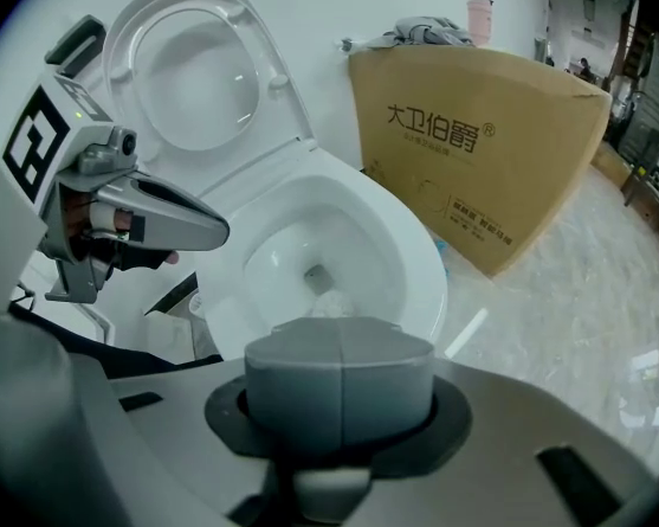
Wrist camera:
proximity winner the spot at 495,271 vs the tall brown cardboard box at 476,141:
tall brown cardboard box at 476,141
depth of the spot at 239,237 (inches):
15
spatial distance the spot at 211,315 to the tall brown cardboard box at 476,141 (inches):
27
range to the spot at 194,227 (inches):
5
